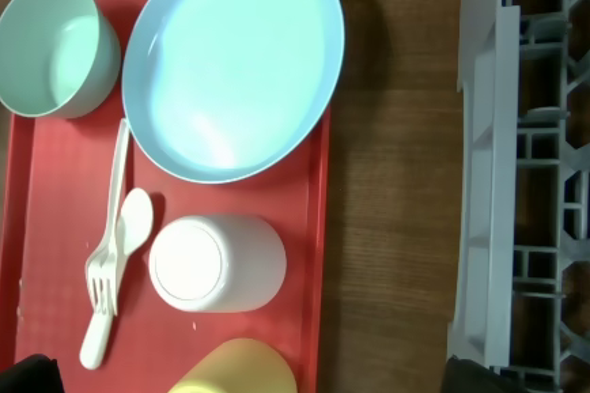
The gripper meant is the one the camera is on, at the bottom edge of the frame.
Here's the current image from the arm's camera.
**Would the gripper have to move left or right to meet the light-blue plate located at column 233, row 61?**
left

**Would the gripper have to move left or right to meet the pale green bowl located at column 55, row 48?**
left

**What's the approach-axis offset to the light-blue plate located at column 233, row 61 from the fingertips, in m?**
0.295 m

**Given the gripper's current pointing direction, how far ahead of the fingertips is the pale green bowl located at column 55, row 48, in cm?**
36.8 cm

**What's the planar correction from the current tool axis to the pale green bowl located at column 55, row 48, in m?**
left: 0.187 m and up: 0.044 m

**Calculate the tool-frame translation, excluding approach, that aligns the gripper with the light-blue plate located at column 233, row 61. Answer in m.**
left: 0.016 m and up: 0.038 m

